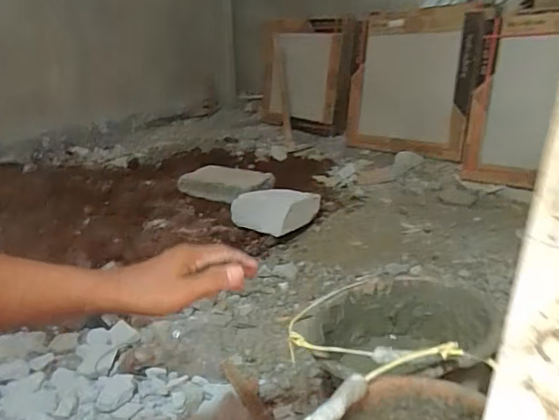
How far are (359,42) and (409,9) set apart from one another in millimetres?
251

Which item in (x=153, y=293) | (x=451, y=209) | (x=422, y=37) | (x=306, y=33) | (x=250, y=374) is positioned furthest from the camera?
(x=306, y=33)

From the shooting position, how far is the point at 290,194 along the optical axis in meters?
1.601

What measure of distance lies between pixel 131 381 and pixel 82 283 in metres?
0.593

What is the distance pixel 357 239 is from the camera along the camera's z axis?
149.1 centimetres

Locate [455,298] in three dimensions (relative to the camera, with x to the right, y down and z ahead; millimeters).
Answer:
(300, 150, 835)

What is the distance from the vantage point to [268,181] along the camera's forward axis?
6.179 ft

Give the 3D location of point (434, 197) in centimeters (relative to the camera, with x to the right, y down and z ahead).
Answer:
(56.2, -4.5, 177.4)

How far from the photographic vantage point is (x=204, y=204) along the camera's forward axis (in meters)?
1.824

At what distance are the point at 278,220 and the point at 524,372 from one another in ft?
4.217

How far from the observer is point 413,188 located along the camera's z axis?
184.5 centimetres

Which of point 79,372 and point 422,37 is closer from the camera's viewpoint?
point 79,372

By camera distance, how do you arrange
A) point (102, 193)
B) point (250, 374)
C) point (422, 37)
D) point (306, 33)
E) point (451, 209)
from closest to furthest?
1. point (250, 374)
2. point (451, 209)
3. point (102, 193)
4. point (422, 37)
5. point (306, 33)

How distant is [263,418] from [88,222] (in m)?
1.183

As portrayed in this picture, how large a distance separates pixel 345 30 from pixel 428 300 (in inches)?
69.59

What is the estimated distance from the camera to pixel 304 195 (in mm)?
1574

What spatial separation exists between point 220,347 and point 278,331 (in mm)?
133

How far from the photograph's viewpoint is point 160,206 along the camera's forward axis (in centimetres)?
173.0

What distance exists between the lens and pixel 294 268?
4.448 feet

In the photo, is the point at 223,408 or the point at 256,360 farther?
the point at 256,360

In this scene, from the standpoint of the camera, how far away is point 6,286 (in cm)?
40.5

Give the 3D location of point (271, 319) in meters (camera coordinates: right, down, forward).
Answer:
(-0.017, 0.250, 1.113)

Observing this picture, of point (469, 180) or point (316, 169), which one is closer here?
point (469, 180)
